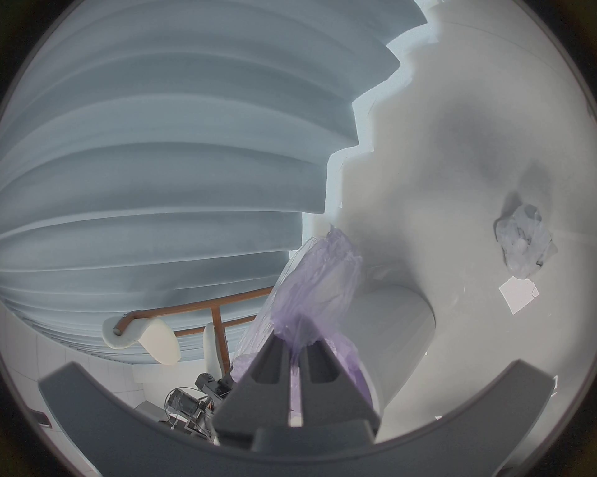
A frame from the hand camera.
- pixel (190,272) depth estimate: 21.4 inches
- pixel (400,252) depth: 12.9 inches
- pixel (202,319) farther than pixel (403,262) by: 18.4 inches
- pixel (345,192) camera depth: 18.2 inches
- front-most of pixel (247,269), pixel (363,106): pixel (363,106)
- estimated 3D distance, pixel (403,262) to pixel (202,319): 39.5 inches
